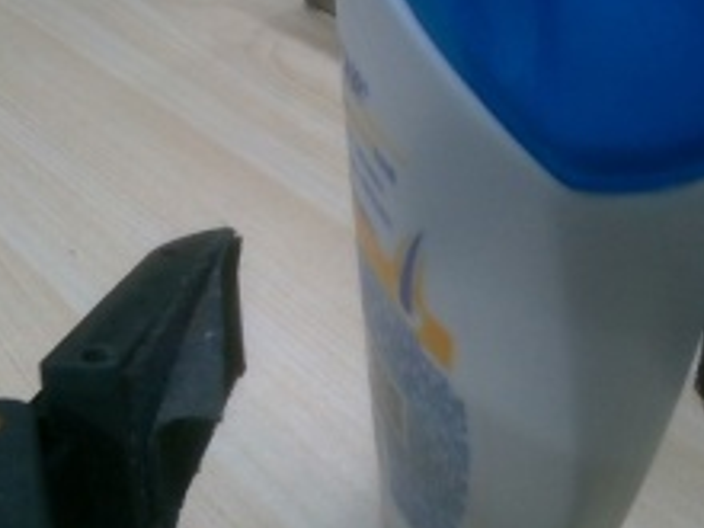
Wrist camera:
**Question:** Between the bottle at column 532, row 238 and the spot at column 136, row 184, which is at greater depth? Reply in plain English.
**Answer:** The spot at column 136, row 184.

**Question:** Tell me the distance from the viewpoint to the spot at column 283, row 129. Reply in plain English.
**Answer:** Roughly 27.9 cm.

**Question:** what's the real distance the bottle at column 532, row 238 to the spot at column 116, row 174
Reply in plain English.
**Answer:** ~23.3 cm

**Question:** Depth to the spot at column 116, row 174, please. Reply in plain English.
**Answer:** About 26.7 cm from the camera.

